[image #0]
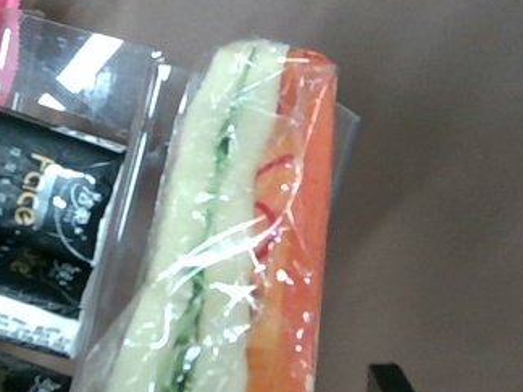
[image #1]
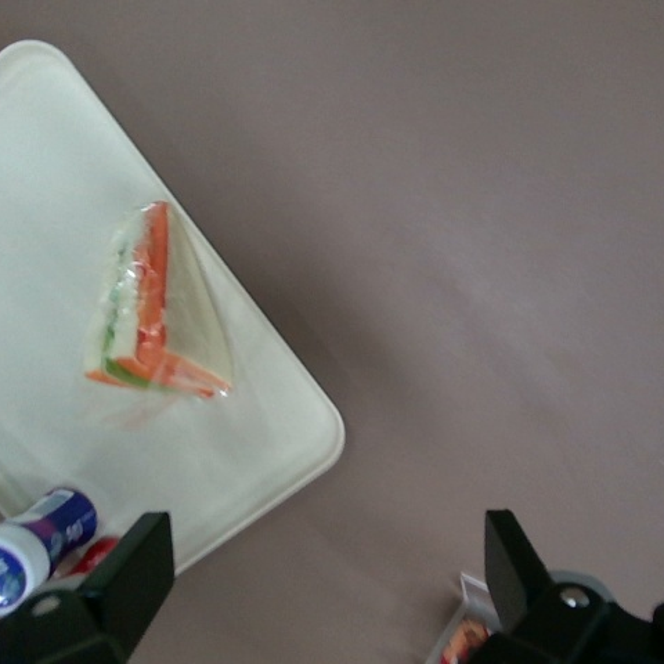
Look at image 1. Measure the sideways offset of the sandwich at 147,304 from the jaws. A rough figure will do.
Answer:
Approximately 13 cm left.
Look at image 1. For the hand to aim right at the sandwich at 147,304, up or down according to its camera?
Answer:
Shift up, then it points at the sandwich at 147,304.
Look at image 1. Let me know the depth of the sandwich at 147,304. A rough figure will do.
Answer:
Somewhere near 33 cm.
